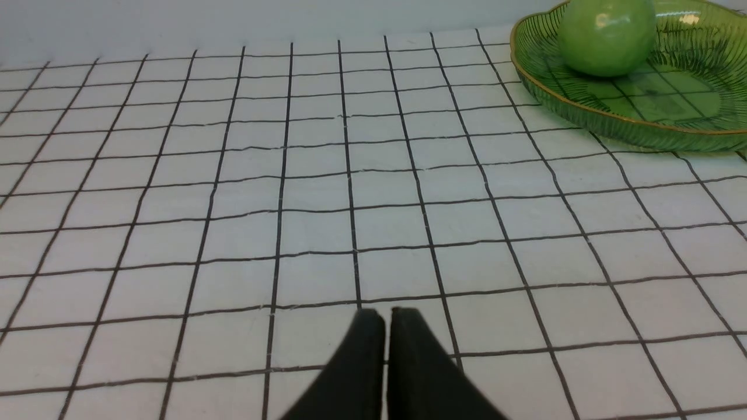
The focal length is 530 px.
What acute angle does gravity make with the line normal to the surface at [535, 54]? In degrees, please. 33°.
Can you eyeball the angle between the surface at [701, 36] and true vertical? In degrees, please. 46°.
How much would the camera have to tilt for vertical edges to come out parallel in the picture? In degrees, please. 42°.
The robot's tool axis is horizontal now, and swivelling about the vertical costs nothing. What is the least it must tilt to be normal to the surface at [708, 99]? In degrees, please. 89°.
